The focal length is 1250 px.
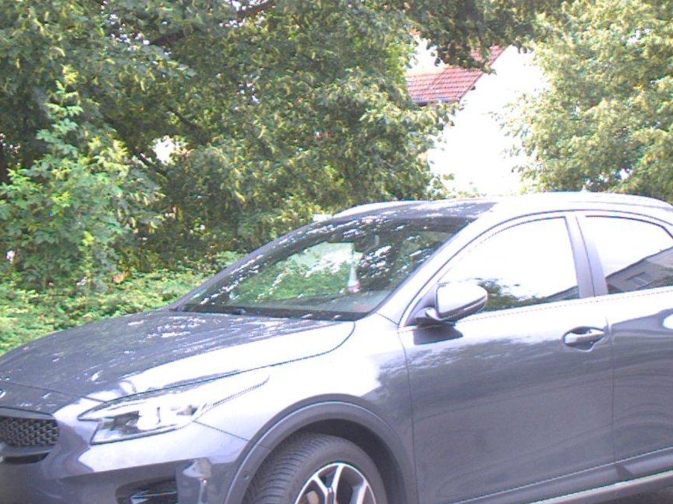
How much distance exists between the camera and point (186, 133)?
12717 millimetres

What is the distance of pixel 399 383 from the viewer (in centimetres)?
454

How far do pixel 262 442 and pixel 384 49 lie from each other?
8.26m

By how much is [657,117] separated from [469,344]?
43.2ft

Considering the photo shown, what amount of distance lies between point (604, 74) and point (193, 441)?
14.4 meters

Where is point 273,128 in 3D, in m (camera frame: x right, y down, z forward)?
(-0.49, -0.92, 9.70)

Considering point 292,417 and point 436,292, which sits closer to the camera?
point 292,417

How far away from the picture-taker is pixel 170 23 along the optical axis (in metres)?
9.11

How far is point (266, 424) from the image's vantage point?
164 inches

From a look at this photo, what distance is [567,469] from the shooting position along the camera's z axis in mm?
5157

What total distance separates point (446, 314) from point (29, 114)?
566 cm

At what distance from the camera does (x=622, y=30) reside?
1735 centimetres

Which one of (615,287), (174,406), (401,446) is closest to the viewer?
(174,406)

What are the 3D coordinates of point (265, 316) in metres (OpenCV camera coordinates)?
(-0.28, 0.24, 4.81)

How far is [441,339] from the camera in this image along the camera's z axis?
468 centimetres

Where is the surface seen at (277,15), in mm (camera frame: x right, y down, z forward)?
(-550, -2090, 11493)

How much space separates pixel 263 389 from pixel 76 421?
637mm

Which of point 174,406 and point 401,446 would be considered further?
point 401,446

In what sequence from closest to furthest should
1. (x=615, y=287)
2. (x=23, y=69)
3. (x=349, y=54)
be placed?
(x=615, y=287)
(x=23, y=69)
(x=349, y=54)

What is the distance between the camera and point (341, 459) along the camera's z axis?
14.0ft

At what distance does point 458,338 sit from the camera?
4845 mm

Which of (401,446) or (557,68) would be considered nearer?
(401,446)

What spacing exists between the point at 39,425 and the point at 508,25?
24.0 feet
